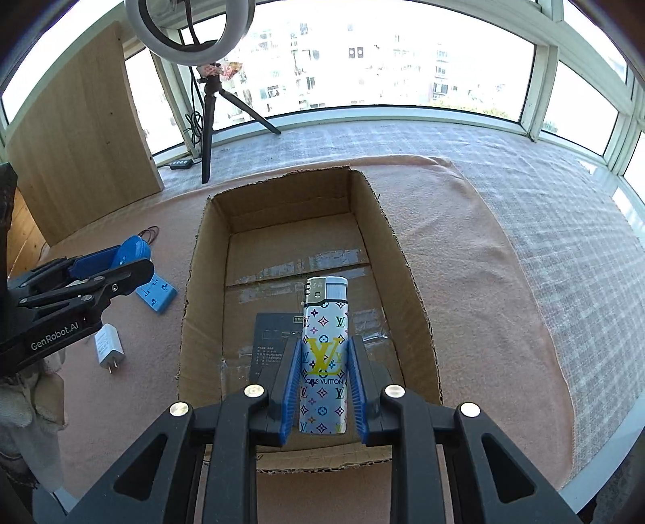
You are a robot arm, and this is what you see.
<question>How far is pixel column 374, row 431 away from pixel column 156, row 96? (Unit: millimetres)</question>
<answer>658 mm</answer>
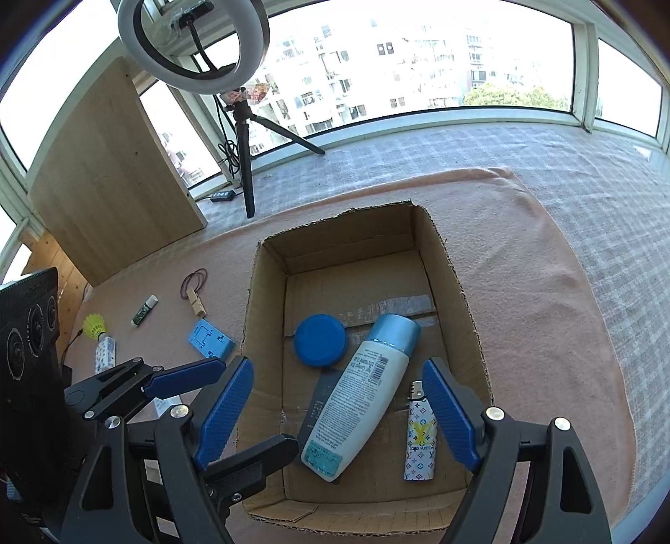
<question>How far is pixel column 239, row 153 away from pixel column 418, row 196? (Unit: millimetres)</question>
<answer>285 mm</answer>
